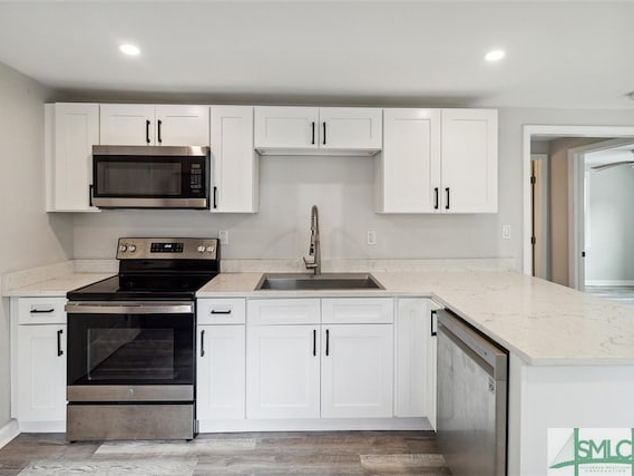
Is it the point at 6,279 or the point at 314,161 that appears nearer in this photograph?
the point at 6,279

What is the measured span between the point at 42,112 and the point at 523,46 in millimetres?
2973

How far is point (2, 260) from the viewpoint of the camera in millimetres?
2164

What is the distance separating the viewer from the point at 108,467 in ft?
6.48

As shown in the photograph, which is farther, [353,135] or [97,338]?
[353,135]

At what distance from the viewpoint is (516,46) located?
2.02 meters

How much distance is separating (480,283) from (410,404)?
0.88 metres

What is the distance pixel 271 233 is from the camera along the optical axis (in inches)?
117

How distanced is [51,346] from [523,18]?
9.88 ft

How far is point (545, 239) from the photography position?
4.68 meters

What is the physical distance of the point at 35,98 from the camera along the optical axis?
96.2 inches

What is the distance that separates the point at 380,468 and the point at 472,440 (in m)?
0.65

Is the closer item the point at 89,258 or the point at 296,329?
the point at 296,329

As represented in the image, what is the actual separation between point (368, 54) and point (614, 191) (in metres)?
8.17

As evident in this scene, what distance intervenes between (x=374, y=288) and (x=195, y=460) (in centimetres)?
147

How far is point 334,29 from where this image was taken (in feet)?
5.95

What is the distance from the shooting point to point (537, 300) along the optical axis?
1.99m

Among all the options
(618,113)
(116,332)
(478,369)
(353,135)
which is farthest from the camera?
(618,113)

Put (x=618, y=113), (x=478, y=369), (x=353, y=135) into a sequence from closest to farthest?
(x=478, y=369), (x=353, y=135), (x=618, y=113)

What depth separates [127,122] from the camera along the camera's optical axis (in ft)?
8.35

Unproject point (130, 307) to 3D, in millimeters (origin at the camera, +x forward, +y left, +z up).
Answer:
(2139, 1065, -395)

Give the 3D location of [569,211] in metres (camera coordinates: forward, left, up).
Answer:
(4.27, -2.78, 0.29)

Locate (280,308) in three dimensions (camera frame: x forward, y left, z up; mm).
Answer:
(2264, 221, -419)
